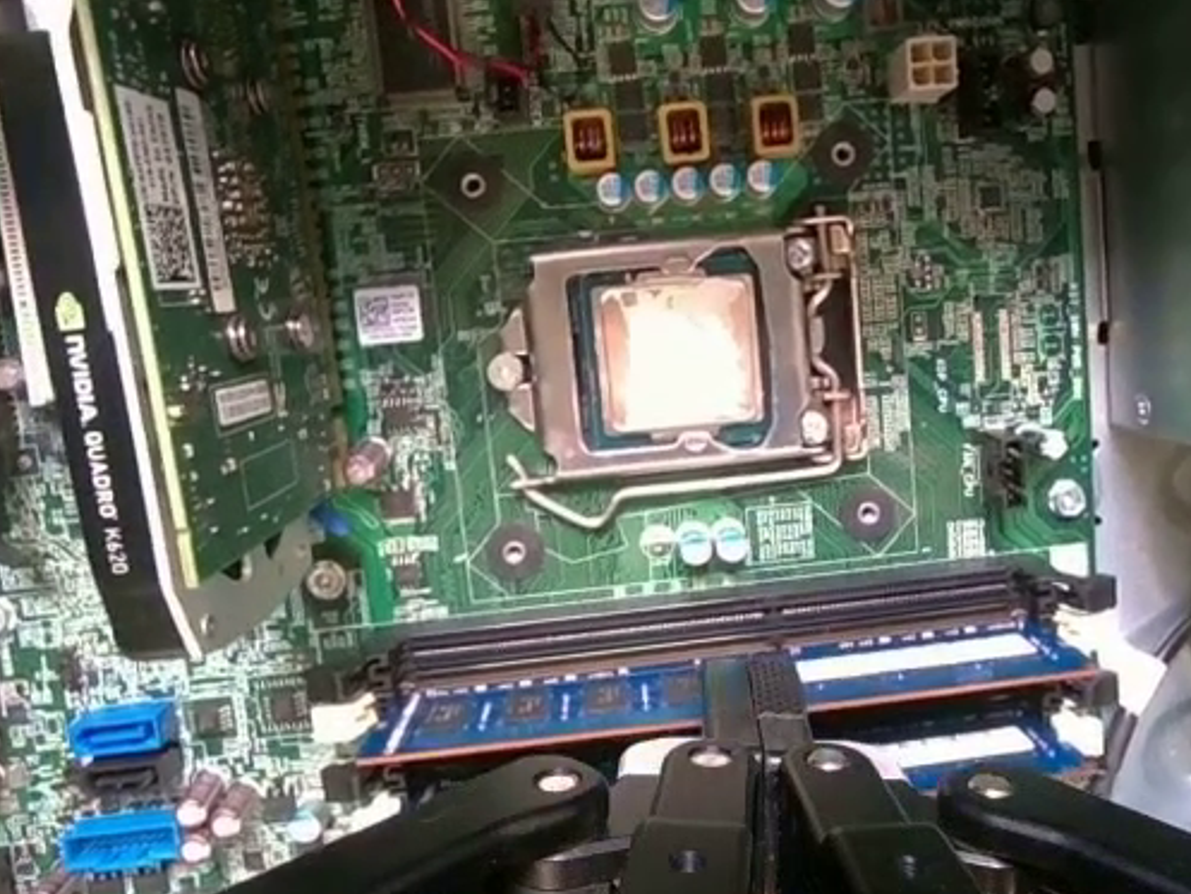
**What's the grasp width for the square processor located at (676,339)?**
Roughly 32 mm.

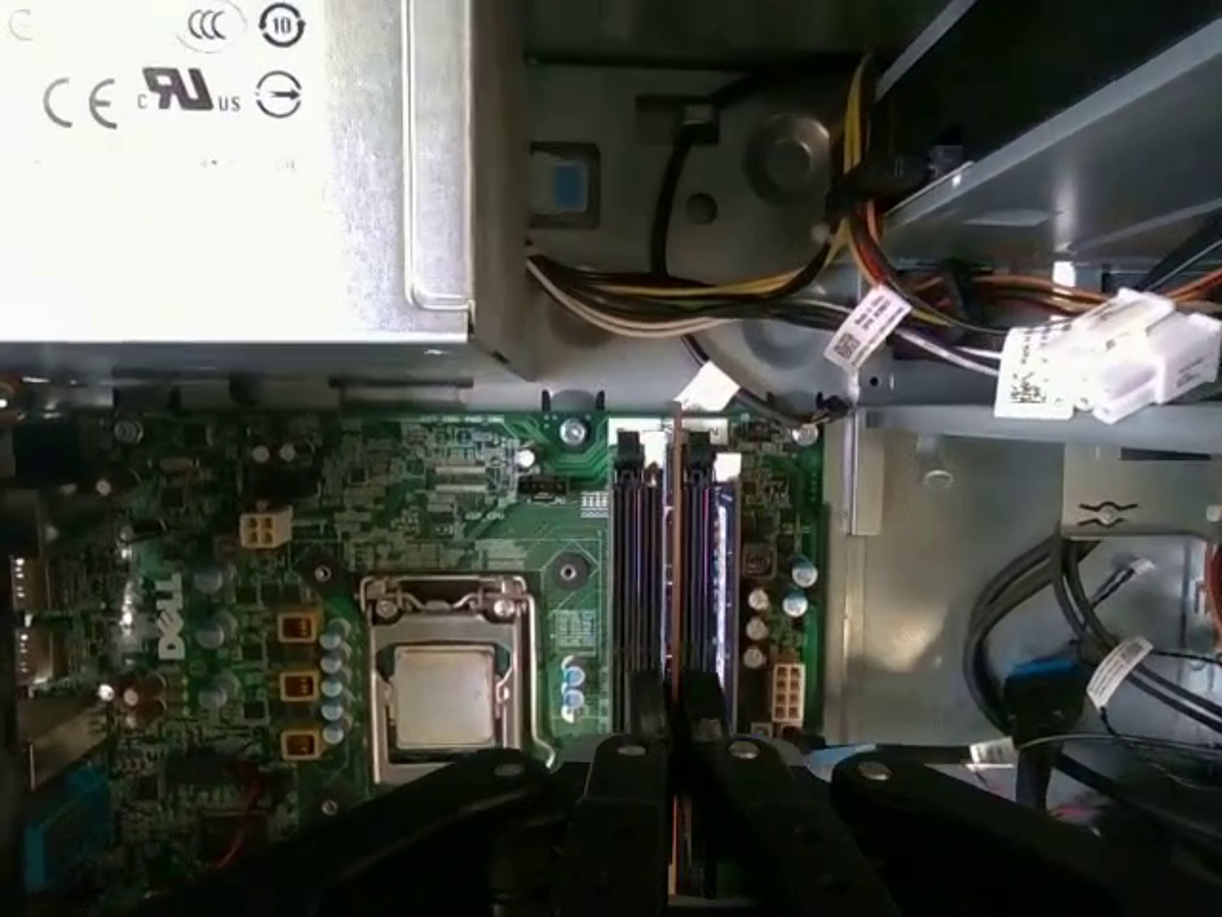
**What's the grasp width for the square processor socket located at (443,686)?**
Roughly 31 mm.

